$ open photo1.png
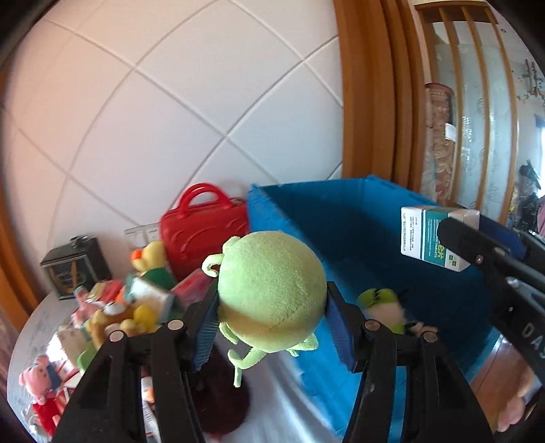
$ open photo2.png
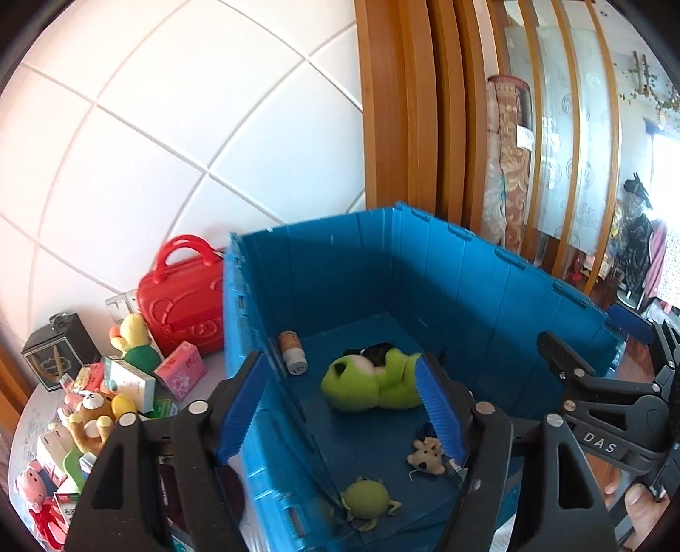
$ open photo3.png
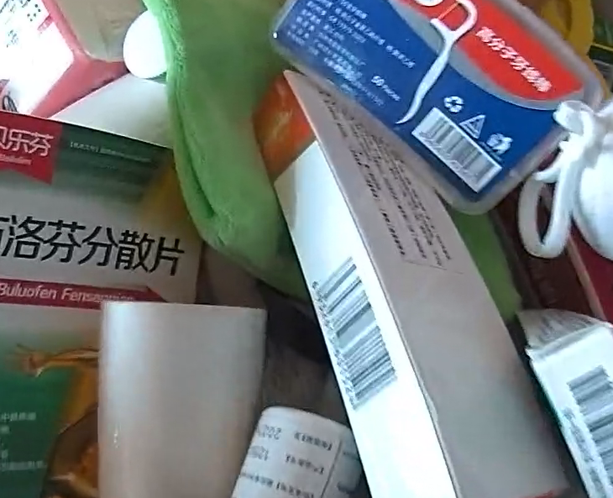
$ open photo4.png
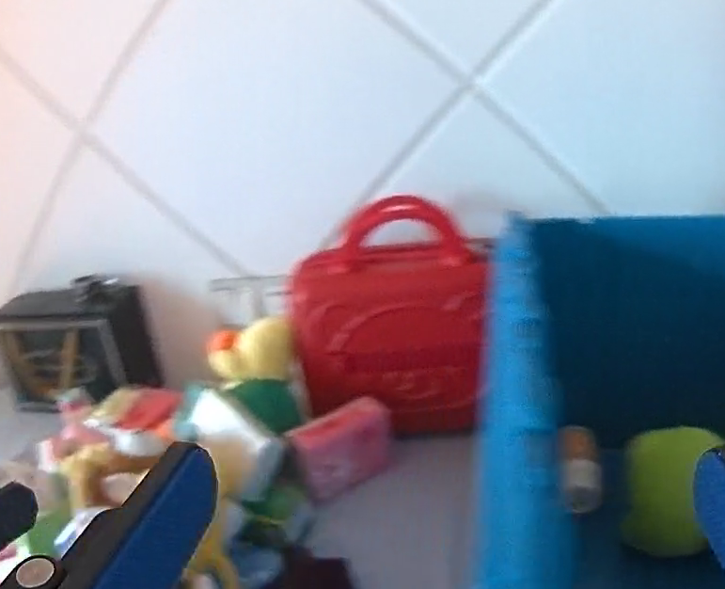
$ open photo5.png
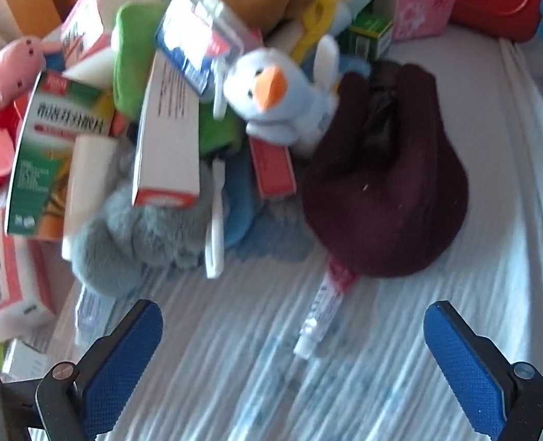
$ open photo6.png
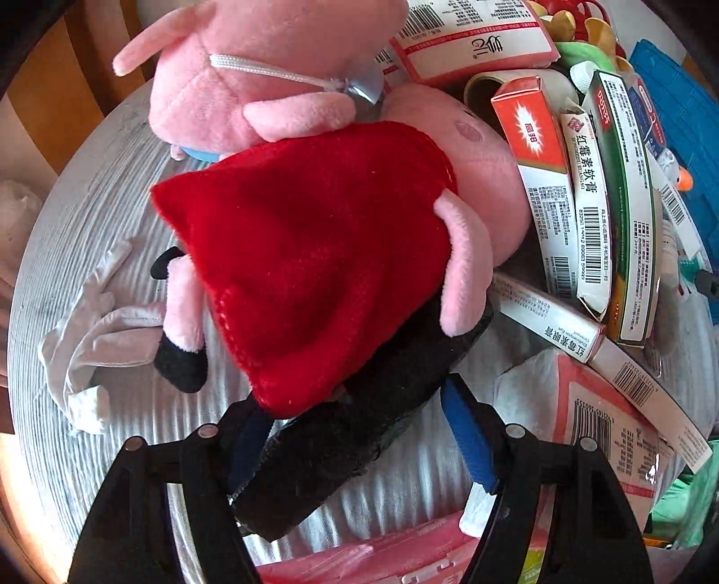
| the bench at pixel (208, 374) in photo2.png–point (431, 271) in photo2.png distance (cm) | 56.8 |
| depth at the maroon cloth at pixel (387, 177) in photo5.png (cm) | 21.9 |
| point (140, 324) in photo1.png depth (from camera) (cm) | 32.8 |
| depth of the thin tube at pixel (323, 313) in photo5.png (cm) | 21.2 |
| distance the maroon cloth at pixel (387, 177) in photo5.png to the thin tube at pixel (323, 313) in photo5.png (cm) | 10.7 |
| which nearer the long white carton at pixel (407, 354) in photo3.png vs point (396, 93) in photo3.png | long white carton at pixel (407, 354) in photo3.png |
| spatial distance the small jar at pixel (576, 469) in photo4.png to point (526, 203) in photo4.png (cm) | 37.0 |
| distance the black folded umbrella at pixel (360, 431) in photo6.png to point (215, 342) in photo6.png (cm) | 9.0 |
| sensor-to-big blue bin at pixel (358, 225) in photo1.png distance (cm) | 67.4 |
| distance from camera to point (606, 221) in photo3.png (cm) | 11.6 |
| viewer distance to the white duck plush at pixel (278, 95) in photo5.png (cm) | 17.6 |
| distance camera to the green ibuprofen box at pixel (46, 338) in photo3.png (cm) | 12.9 |
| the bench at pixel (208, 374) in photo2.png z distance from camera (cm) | 55.4 |
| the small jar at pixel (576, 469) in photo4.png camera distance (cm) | 57.8 |
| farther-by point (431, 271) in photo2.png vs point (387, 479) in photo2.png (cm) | 18.3 |
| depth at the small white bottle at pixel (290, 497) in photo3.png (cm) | 10.1 |
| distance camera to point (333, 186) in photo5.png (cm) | 21.6 |
